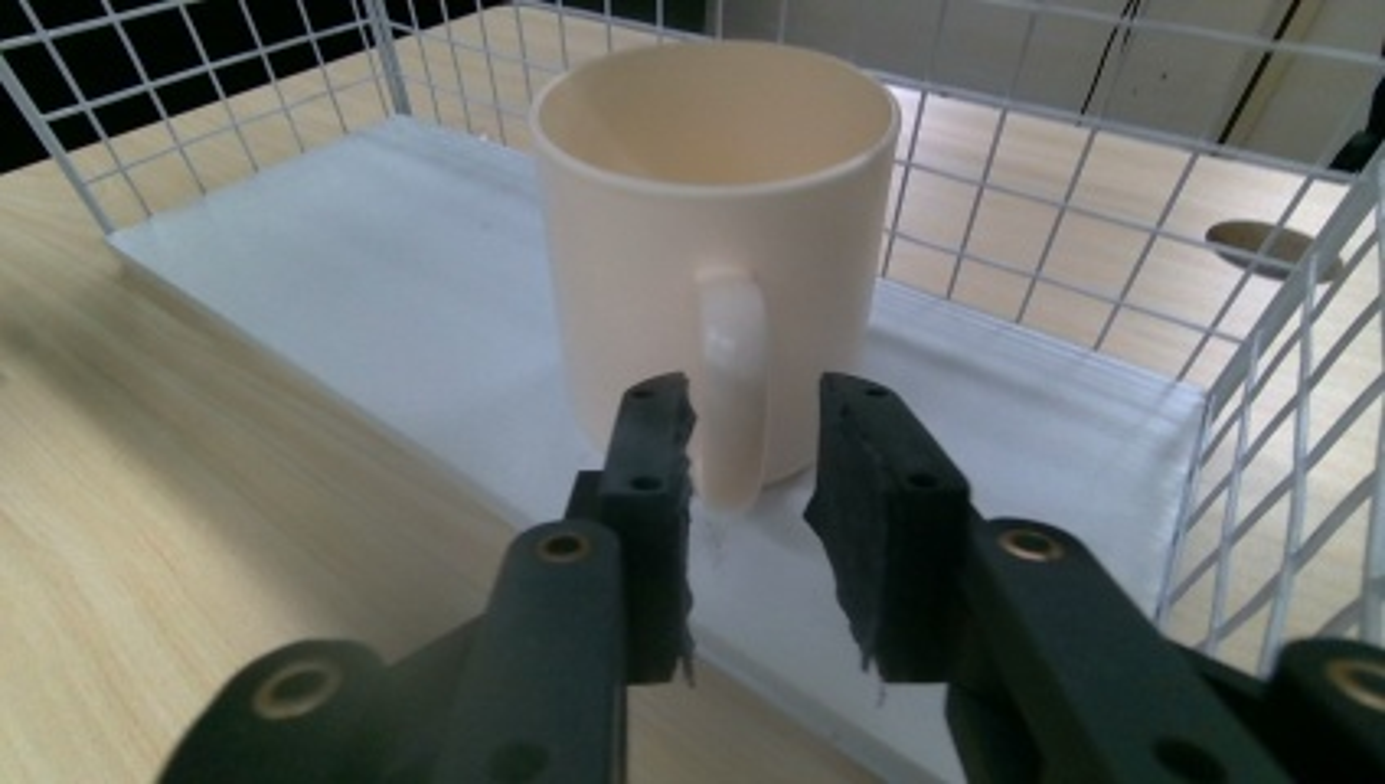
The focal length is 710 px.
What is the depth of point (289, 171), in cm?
34.2
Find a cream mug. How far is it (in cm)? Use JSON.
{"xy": [713, 145], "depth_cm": 21.4}
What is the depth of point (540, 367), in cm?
23.1
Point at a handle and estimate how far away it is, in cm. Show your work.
Pixel: (736, 465)
Endpoints: (729, 508), (733, 269)
Apparent span = √((733 − 729)² + (508 − 269)²) = 239 px
Physical span ≈ 4.8 cm
Depth = focal length × physical span ÷ apparent span = 710 × 4.8 ÷ 239 = 14.3 cm
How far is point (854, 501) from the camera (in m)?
0.089
